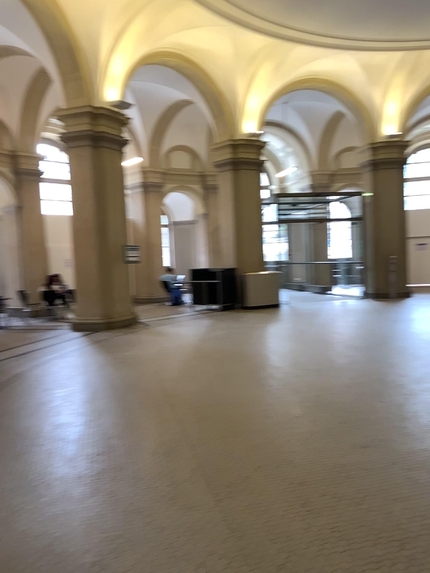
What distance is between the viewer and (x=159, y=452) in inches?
138

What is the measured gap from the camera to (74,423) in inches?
165

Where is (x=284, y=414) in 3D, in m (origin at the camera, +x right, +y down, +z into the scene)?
(0.61, 1.14, 4.21)

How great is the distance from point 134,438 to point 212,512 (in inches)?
51.6

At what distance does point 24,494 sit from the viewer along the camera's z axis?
2.95 meters

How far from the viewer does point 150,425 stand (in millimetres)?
4078

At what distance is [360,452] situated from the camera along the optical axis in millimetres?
3355

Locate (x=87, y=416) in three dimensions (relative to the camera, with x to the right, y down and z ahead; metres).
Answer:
(-1.18, 1.20, 4.36)

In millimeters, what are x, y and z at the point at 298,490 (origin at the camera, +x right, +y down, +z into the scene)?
(491, 1230, 2852)

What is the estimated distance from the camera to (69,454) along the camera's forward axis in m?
3.55

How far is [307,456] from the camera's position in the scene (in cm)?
331

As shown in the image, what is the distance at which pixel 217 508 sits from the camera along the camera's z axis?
8.82 ft

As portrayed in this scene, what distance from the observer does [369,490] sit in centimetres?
283

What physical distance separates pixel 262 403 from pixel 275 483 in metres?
1.61
